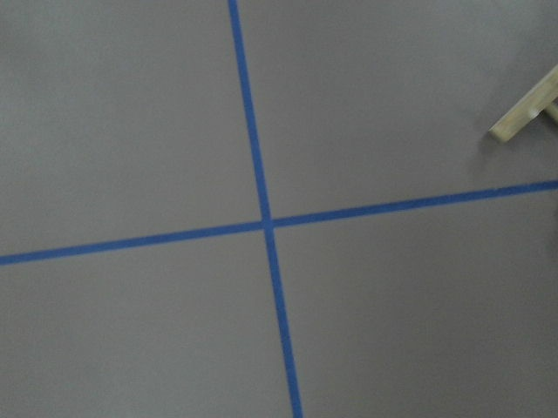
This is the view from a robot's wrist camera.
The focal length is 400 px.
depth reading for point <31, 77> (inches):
17.4
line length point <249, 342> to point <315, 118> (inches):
9.5
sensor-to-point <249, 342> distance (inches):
16.2
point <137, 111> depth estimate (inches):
17.1
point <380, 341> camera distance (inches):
16.0
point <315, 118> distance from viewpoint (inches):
16.7
